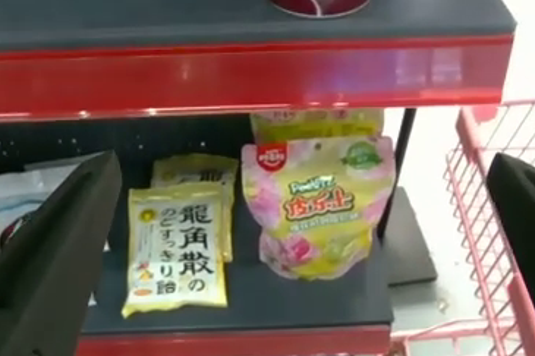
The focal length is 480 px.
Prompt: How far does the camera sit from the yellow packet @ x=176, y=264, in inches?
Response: 25.0 inches

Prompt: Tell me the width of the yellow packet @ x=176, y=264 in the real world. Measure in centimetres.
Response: 12.0 centimetres

